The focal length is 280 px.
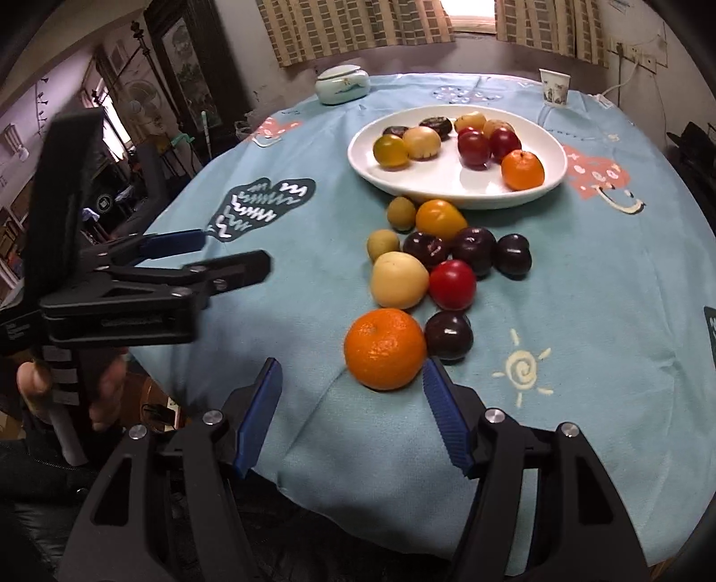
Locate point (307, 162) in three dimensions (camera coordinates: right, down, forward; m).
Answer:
(-0.069, -0.189, 0.364)

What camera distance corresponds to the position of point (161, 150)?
1.712 m

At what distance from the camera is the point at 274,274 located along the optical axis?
238 mm

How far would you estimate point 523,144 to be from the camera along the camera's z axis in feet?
0.865

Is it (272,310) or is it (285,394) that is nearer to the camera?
(285,394)

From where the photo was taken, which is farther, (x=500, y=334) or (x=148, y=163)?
(x=148, y=163)

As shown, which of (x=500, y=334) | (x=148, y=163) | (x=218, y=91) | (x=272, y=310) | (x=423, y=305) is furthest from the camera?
(x=148, y=163)

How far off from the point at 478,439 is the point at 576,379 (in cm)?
11.4

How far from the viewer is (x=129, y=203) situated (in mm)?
2453

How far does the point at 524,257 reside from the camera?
16.6 centimetres

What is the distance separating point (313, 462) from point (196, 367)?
0.121 meters

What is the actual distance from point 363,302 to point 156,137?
2.555 metres

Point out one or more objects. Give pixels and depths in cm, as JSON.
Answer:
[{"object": "white plate", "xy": [466, 184], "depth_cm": 24.6}, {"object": "pale yellow fruit", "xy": [398, 280], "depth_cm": 16.7}, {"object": "red plum", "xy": [452, 284], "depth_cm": 16.1}, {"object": "dark plum", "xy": [449, 335], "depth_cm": 14.3}]

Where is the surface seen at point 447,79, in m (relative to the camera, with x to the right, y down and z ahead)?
(0.243, -0.556, 0.528)

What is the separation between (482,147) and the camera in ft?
0.767

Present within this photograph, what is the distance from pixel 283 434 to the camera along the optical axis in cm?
14.5

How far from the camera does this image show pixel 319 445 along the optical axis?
13.6 centimetres

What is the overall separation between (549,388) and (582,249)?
131mm
